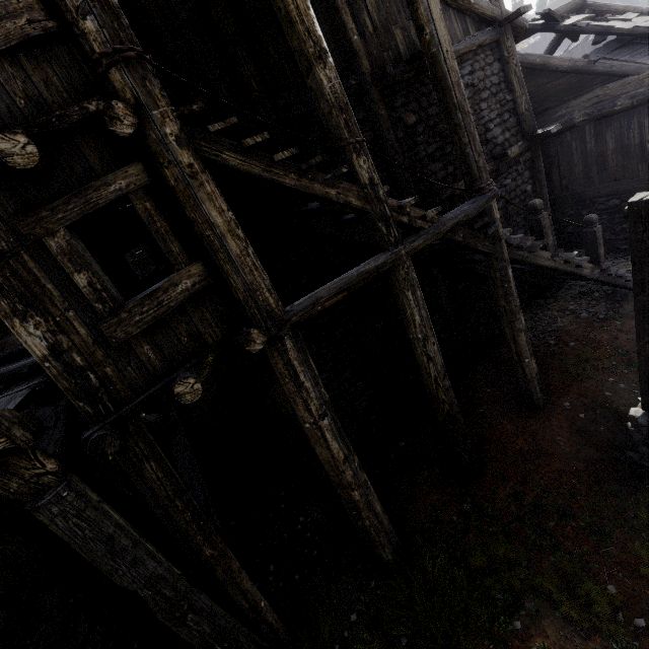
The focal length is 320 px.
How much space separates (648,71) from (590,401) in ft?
31.1

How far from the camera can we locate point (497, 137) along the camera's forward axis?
8.90 m

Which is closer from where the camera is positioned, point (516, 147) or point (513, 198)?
point (516, 147)

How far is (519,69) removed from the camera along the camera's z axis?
8.73 m

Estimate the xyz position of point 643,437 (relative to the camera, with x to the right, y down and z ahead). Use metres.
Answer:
(5.34, 1.89, 5.43)

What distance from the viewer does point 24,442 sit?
3.21m

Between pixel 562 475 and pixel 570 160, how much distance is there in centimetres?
1090

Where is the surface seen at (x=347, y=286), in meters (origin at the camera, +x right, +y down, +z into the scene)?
(0.34, -0.56, 4.82)

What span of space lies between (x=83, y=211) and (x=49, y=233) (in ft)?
1.31

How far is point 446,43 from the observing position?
5074 mm

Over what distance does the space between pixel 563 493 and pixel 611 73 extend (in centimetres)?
1193

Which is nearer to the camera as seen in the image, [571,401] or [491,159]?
[571,401]

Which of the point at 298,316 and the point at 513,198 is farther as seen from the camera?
the point at 513,198

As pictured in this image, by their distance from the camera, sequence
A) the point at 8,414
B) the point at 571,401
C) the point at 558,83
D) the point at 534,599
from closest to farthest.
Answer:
the point at 8,414
the point at 534,599
the point at 571,401
the point at 558,83

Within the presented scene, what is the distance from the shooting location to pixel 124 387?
12.6 ft

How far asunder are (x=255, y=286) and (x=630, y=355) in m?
9.32

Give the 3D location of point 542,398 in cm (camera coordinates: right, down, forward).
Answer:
(501, 169, 747)

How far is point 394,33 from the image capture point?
282 inches

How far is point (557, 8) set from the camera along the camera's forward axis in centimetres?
1216

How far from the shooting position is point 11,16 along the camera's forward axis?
305cm

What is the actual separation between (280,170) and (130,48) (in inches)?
73.5

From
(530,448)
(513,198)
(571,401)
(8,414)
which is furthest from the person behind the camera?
(513,198)

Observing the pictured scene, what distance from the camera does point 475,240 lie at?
6.00 m
